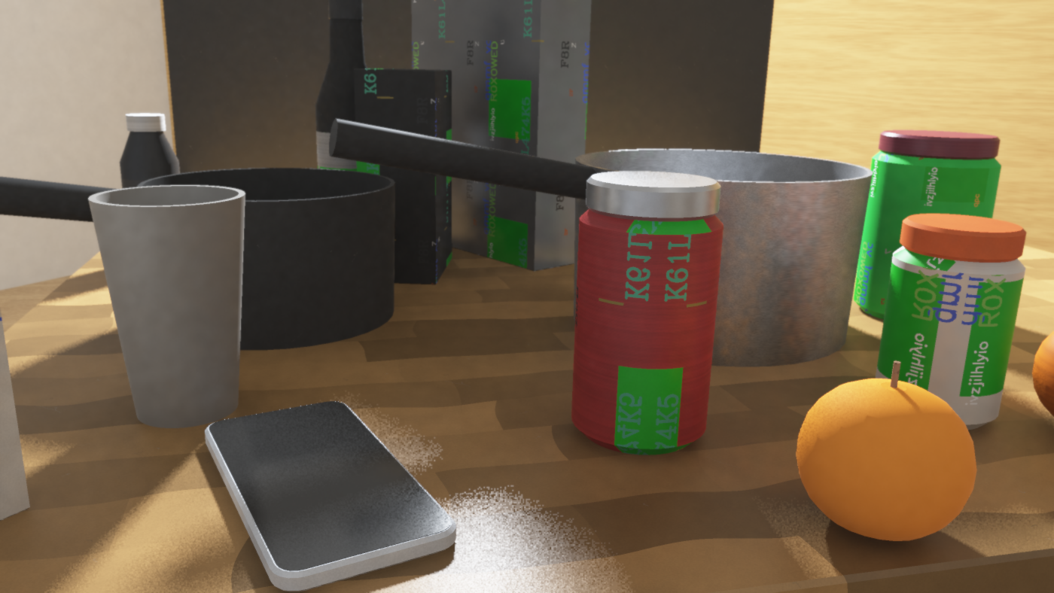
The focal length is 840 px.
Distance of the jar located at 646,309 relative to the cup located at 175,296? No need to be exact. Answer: Somewhere around 22 cm.
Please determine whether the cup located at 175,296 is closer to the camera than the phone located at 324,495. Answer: No
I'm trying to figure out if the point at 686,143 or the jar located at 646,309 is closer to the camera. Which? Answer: The jar located at 646,309.
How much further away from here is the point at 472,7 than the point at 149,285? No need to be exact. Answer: Close to 37 cm.
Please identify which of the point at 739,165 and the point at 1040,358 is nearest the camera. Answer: Going with the point at 1040,358.
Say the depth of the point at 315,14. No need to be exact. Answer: 127 cm or so.
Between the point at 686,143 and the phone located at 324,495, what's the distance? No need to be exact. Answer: Around 123 cm.
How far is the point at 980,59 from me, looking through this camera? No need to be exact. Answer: Estimated at 251 cm.
